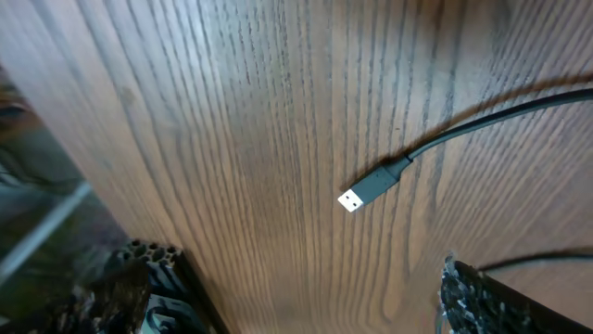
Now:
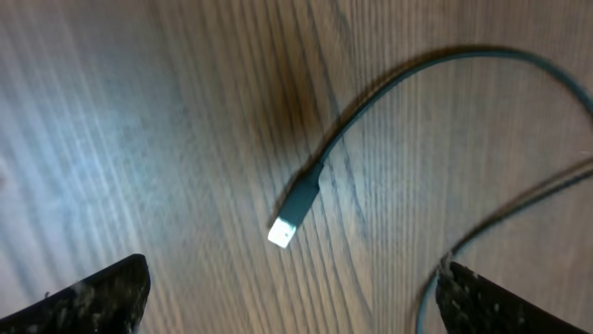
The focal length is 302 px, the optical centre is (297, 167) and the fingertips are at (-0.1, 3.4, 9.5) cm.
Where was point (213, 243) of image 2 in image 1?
[289, 186]
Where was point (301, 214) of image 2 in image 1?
[374, 195]
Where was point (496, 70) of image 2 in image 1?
out of view
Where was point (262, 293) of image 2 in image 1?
[321, 231]
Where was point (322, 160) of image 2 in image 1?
[412, 156]
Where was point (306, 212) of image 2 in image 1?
[379, 194]
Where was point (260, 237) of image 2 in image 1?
[331, 194]
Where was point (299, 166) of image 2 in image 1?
[387, 151]
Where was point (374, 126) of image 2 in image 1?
[487, 136]
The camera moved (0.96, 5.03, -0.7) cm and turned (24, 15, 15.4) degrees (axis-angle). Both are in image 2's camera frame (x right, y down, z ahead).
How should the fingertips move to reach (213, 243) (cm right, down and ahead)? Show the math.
Match in image 1: (289, 186)
Lens distortion: small
Corrected for the turn = (289, 186) rotated by (-24, -15, -15.4) degrees = (226, 342)
Shift in y = 342 - 243 = 99 px
Pixels from centre = 342 - 167 = 175 px
Depth = (focal length * move down - pixels from centre * move ahead) / shift = (302 * 5.03 - 175 * (-0.7)) / 99 = (1519.06 - (-122.5)) / 99 = 1641.56 / 99 = 16.6 cm
Right of the camera = (x - centre x) * depth / focal length = (213 - 297) * 16.6 / 302 = -4.6 cm
Down from the camera = (y - centre y) * depth / focal length = (243 - 167) * 16.6 / 302 = 4.2 cm
From the fingertips = (right, down, depth) - fingertips = (-4.6, 4.2, 16.6) - (-0.1, 3.4, 9.5) = (-4.5, 0.8, 7.1) cm
Between the fingers? no
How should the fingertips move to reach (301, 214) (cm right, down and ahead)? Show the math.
Match in image 1: (374, 195)
Lens distortion: small
Corrected for the turn = (374, 195) rotated by (-24, -15, -15.4) degrees = (321, 318)
Shift in y = 318 - 214 = 104 px
Pixels from centre = 318 - 167 = 151 px
Depth = (focal length * move down - pixels from centre * move ahead) / shift = (302 * 5.03 - 151 * (-0.7)) / 104 = (1519.06 - (-105.7)) / 104 = 1624.76 / 104 = 15.6 cm
Right of the camera = (x - centre x) * depth / focal length = (301 - 297) * 15.6 / 302 = 0.2 cm
Down from the camera = (y - centre y) * depth / focal length = (214 - 167) * 15.6 / 302 = 2.4 cm
From the fingertips = (right, down, depth) - fingertips = (0.2, 2.4, 15.6) - (-0.1, 3.4, 9.5) = (0.3, -1.0, 6.1) cm
Between the fingers? no
